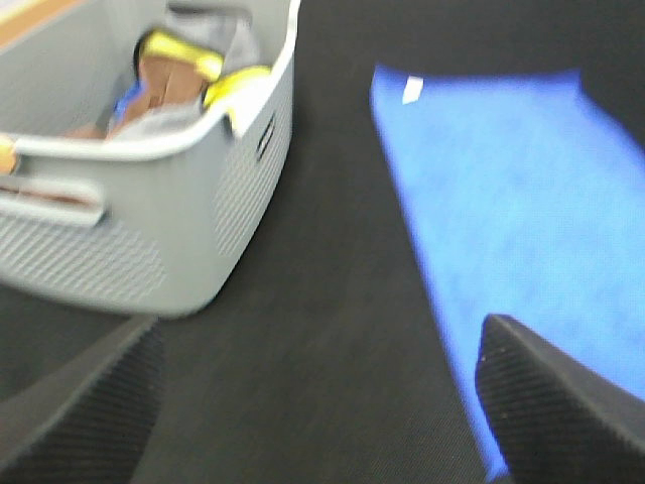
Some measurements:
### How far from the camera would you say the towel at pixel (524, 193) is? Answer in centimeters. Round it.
60 centimeters

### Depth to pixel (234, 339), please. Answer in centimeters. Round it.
43 centimeters

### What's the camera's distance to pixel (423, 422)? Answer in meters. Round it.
0.39 meters

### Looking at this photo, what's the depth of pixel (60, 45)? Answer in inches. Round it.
21 inches

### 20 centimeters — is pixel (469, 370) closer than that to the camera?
No

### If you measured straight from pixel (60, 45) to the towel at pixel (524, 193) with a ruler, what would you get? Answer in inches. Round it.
21 inches

